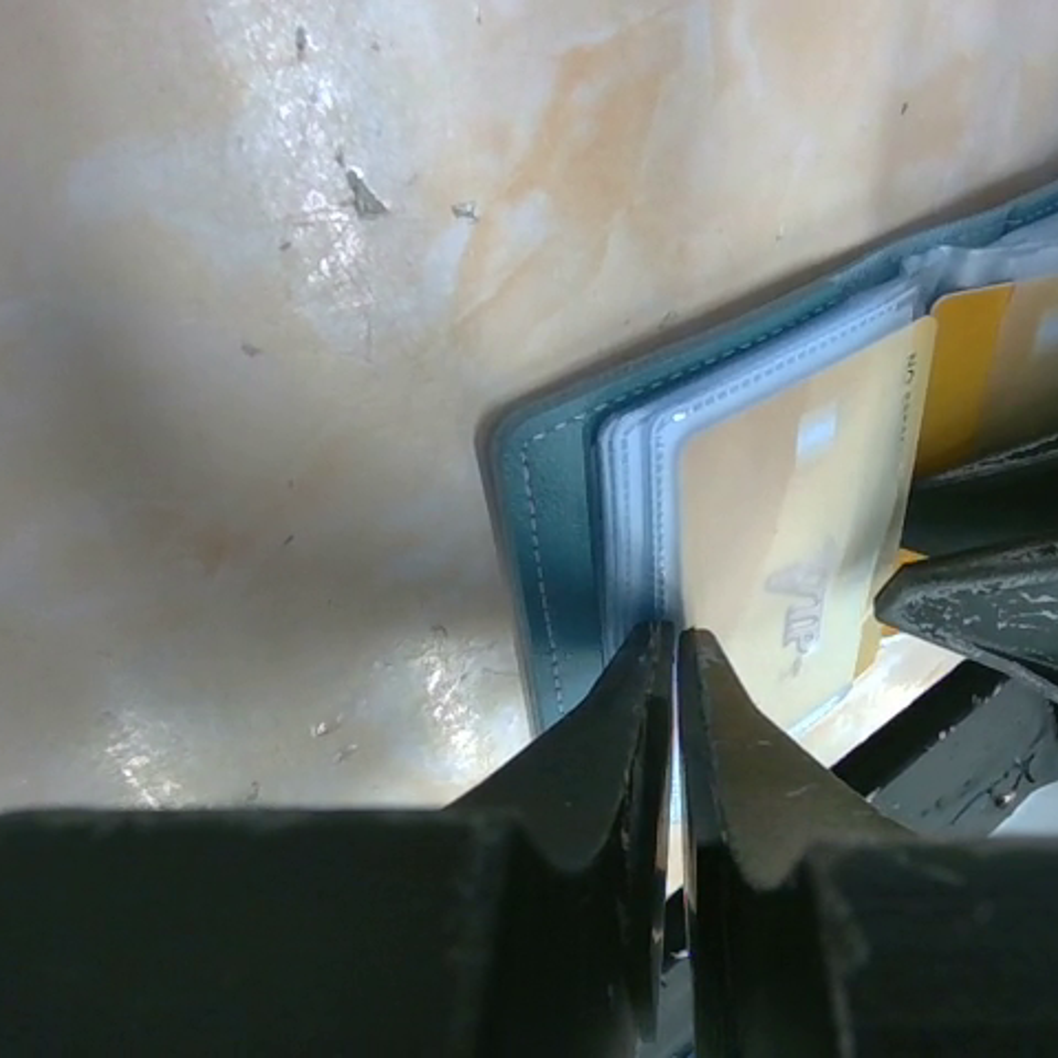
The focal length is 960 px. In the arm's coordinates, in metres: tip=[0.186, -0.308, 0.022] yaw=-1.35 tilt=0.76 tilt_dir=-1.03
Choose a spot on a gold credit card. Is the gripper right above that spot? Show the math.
Gold credit card: at (799, 519)
Going straight down, the gripper lands at: (624, 618)
Error right in the image ≈ 0.026 m
Error up in the image ≈ 0.014 m
Image right, in the arm's axes = (cos(yaw), sin(yaw)) = (cos(-1.35), sin(-1.35)) = (0.219, -0.976)
Image up, in the arm's axes = (-sin(yaw), cos(yaw)) = (0.976, 0.219)
Move = error right * image right + error up * image up = 0.026 * (0.219, -0.976) + 0.014 * (0.976, 0.219) = (0.019, -0.022) m
Target = tip + move = (0.186, -0.308) + (0.019, -0.022) = (0.205, -0.330) m
Distance to move = sqrt(0.019^2 + (-0.022)^2) = 0.029 m
Lined up (within 0.02 m)? 0.029 >= 0.02, so no
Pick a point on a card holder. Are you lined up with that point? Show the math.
Card holder: at (567, 519)
Going straight down, the gripper lands at: (624, 618)
Error right in the image ≈ -0.013 m
Error up in the image ≈ 0.029 m
Image right, in the arm's axes = (cos(yaw), sin(yaw)) = (cos(-1.35), sin(-1.35)) = (0.219, -0.976)
Image up, in the arm's axes = (-sin(yaw), cos(yaw)) = (0.976, 0.219)
Move = error right * image right + error up * image up = -0.013 * (0.219, -0.976) + 0.029 * (0.976, 0.219) = (0.025, 0.019) m
Target = tip + move = (0.186, -0.308) + (0.025, 0.019) = (0.211, -0.289) m
Distance to move = sqrt(0.025^2 + 0.019^2) = 0.031 m
Lined up (within 0.02 m)? 0.031 >= 0.02, so no
